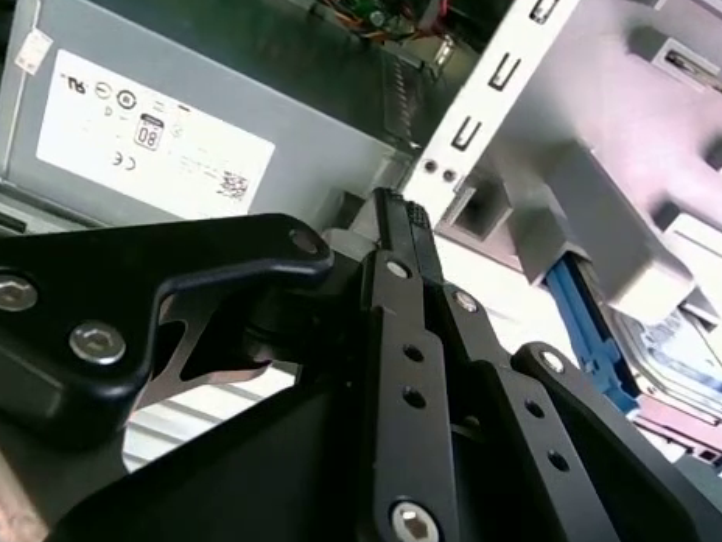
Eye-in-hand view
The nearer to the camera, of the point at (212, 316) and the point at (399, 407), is the point at (399, 407).
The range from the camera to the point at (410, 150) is 22.0 centimetres.
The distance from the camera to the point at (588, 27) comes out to 33.6 centimetres.
